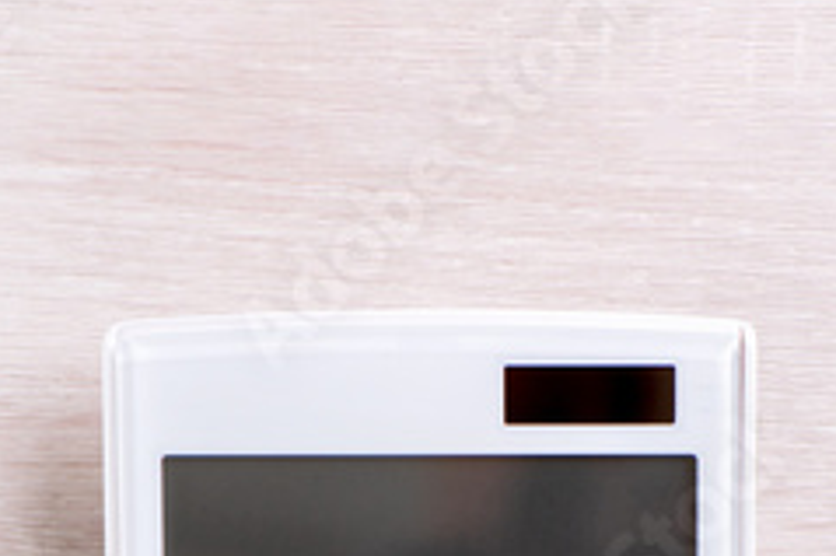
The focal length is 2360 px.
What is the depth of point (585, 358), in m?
0.391
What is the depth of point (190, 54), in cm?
40.6
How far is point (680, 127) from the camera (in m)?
0.407
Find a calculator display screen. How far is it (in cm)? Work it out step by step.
Location: (428, 519)
Edges: (169, 519), (694, 519)
Size in pixels = 694 − 169 = 525 px
Real size ≈ 8.7 cm
Depth = focal length × real size ÷ size in pixels = 2360 × 8.7 ÷ 525 = 39.1 cm
